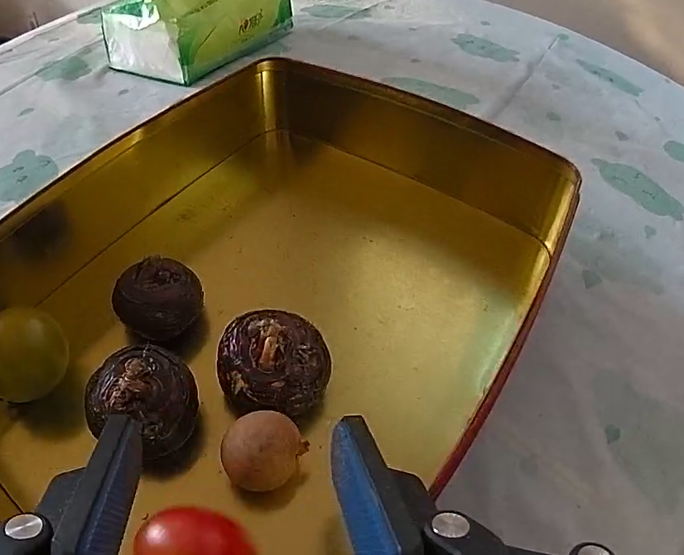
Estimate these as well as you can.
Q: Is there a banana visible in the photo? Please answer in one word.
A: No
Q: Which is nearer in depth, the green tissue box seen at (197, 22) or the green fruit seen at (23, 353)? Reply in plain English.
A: The green fruit is nearer.
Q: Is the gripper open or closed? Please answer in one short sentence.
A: The gripper is open.
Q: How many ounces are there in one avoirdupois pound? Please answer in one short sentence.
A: There are 16 ounces in one avoirdupois pound.
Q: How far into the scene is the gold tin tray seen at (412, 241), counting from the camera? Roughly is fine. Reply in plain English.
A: Roughly 234 mm.
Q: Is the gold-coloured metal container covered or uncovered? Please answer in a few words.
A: Uncovered, with its top open.
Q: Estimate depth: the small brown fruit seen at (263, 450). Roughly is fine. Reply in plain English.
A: Around 142 mm.
